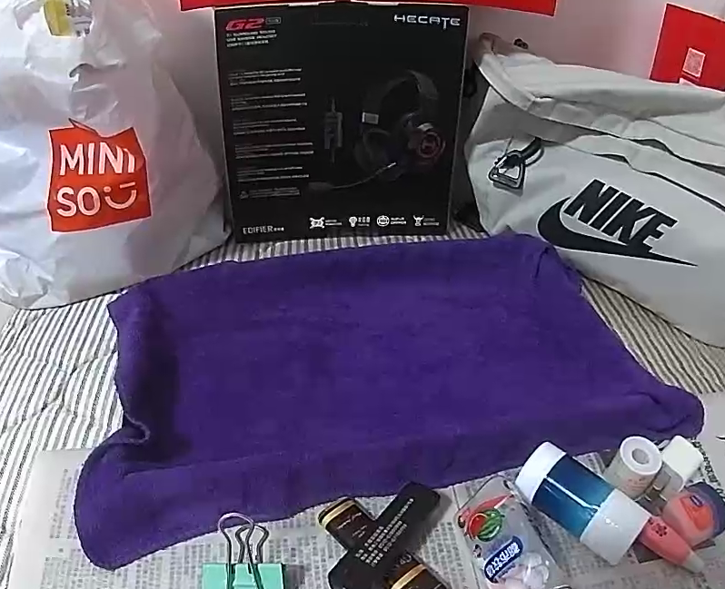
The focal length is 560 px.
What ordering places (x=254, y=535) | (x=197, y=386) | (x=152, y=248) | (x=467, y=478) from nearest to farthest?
1. (x=254, y=535)
2. (x=467, y=478)
3. (x=197, y=386)
4. (x=152, y=248)

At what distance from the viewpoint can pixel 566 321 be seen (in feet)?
1.353

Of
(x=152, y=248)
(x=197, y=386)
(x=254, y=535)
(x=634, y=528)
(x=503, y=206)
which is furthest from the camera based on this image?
(x=503, y=206)

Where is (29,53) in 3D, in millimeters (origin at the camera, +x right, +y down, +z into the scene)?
(-227, -185, 317)

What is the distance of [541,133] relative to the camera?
484mm

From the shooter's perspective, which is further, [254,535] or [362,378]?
[362,378]

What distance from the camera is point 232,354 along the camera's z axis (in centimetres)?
39.7

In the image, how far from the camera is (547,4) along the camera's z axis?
42.2 centimetres

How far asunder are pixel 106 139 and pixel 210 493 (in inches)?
10.81

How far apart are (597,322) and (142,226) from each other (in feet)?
1.191

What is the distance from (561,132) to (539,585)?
1.293 feet

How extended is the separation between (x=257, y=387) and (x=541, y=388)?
0.195m

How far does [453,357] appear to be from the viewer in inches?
15.54

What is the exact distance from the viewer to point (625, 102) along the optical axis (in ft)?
1.416

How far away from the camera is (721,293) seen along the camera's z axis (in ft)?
1.302

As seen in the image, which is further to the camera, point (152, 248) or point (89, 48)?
point (152, 248)

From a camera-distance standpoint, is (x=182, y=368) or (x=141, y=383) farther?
(x=182, y=368)

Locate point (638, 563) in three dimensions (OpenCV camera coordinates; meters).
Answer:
(0.157, 0.143, 0.258)

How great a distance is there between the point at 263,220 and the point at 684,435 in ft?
1.336

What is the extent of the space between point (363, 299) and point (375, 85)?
7.46 inches

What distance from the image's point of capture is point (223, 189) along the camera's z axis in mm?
526

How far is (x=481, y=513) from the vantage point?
259 millimetres

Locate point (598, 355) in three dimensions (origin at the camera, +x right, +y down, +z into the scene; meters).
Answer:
(0.168, 0.037, 0.372)
